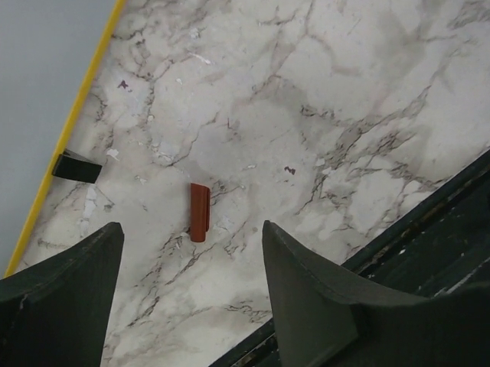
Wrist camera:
Q: Pulling the yellow strip near x=74, y=115 to centre it in the picture: is the leading edge its right or left side?
A: Right.
Q: If the yellow strip near x=74, y=115 were moved farther out on its current side of the gripper, which way would it go in the image, right or left?
A: Left.
